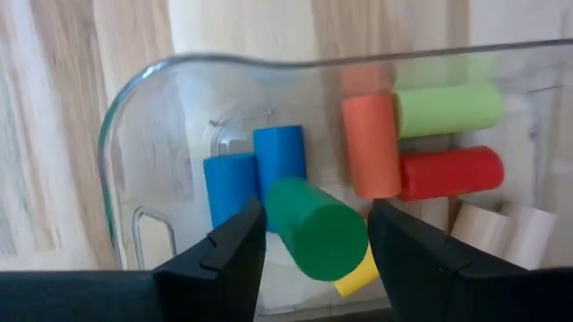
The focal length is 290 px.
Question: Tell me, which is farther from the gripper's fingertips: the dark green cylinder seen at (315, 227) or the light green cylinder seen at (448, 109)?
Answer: the light green cylinder

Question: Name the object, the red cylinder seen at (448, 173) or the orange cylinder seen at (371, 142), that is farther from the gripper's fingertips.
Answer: the red cylinder

